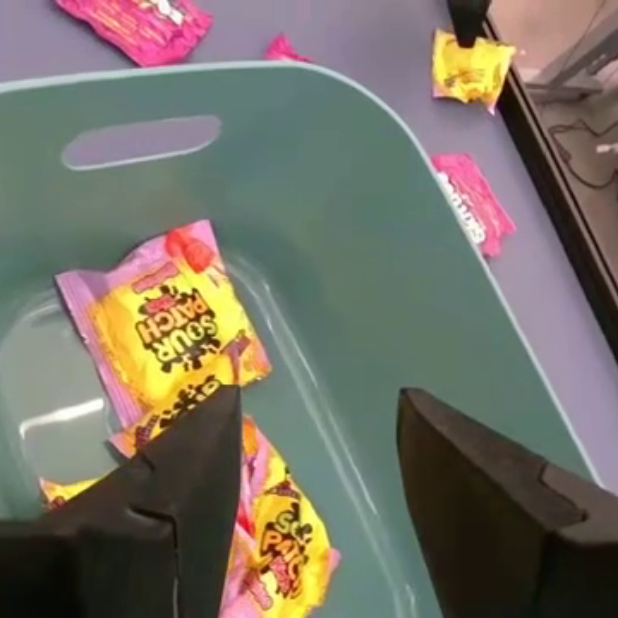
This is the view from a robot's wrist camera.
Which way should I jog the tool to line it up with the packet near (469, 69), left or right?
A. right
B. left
A.
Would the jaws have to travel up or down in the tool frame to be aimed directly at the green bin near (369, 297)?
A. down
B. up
A.
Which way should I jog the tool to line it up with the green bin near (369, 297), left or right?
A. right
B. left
A.
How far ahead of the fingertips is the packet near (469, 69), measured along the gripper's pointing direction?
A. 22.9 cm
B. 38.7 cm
B.
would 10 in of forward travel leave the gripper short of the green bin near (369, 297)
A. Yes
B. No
B.
